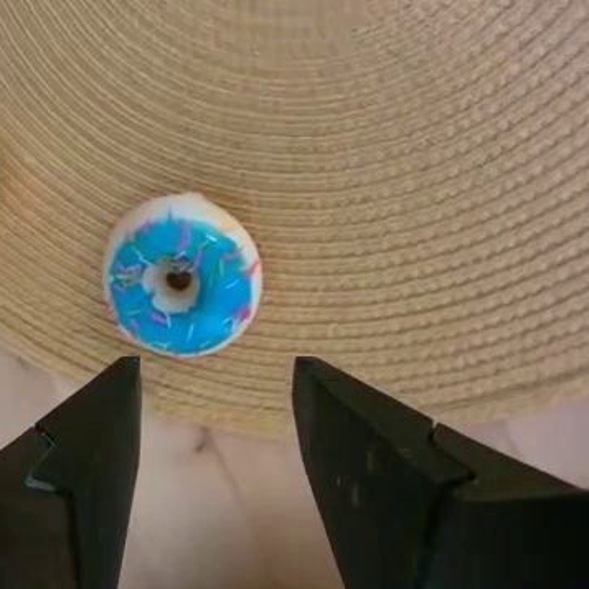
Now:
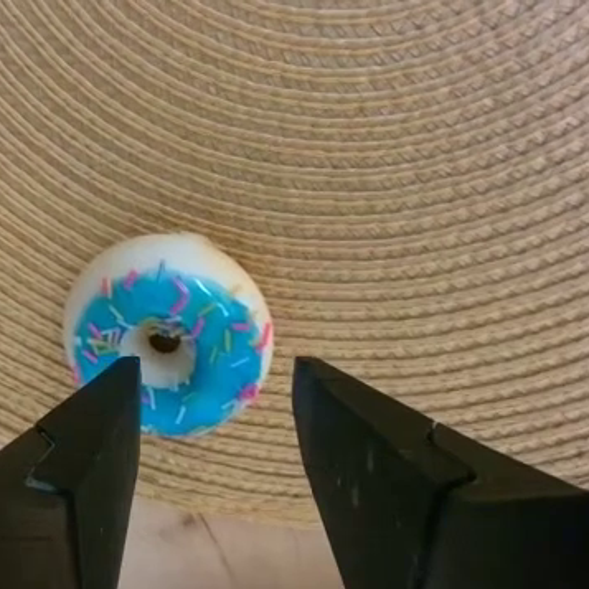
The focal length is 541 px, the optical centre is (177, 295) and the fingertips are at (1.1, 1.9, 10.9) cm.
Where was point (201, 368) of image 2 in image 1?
[202, 292]
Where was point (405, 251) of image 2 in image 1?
[347, 201]
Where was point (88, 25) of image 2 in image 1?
[112, 32]
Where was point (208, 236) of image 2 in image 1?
[200, 191]
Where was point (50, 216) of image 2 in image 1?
[78, 174]
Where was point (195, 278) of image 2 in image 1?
[194, 222]
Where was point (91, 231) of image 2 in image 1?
[108, 186]
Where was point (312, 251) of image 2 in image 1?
[277, 201]
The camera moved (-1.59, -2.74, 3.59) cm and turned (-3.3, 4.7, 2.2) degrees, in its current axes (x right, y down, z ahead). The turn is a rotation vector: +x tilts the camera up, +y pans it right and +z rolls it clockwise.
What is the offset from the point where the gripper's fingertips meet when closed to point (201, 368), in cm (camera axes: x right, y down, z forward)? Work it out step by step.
Same point in image 1: (202, 292)
Lens distortion: small
With the camera's turn undone = (202, 292) rotated by (3.3, -4.7, -2.2) degrees = (157, 261)
Shift in y = 261 - 368 = -107 px
Pixels from centre = 261 - 295 = -34 px
Depth = (focal length · move down - pixels from centre · move ahead) / shift = (541 · (-2.74) - (-34) · 3.59) / (-107) = (-1482.34 - (-122.06)) / (-107) = -1360.28 / (-107) = 12.7 cm
Right of the camera = (x - centre x) · depth / focal length = (201 - 177) · 12.7 / 541 = 0.6 cm
Down from the camera = (y - centre y) · depth / focal length = (368 - 295) · 12.7 / 541 = 1.7 cm
From the fingertips = (right, down, depth) - fingertips = (0.6, 1.7, 12.7) - (1.1, 1.9, 10.9) = (-0.5, -0.2, 1.8) cm
Between the fingers? no
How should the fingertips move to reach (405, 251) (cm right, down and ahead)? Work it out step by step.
Same point in image 1: (347, 201)
Lens distortion: small
With the camera's turn undone = (347, 201) rotated by (3.3, -4.7, -2.2) degrees = (297, 165)
Shift in x = 297 - 405 = -108 px
Pixels from centre = 297 - 177 = 120 px
Depth = (focal length · move right - pixels from centre · move ahead) / shift = (541 · (-1.59) - 120 · 3.59) / (-108) = (-860.19 - 430.8) / (-108) = -1290.99 / (-108) = 12.0 cm
Right of the camera = (x - centre x) · depth / focal length = (405 - 177) · 12.0 / 541 = 5.1 cm
Down from the camera = (y - centre y) · depth / focal length = (251 - 295) · 12.0 / 541 = -1.0 cm
From the fingertips = (right, down, depth) - fingertips = (5.1, -1.0, 12.0) - (1.1, 1.9, 10.9) = (4.0, -2.9, 1.1) cm
Between the fingers? no
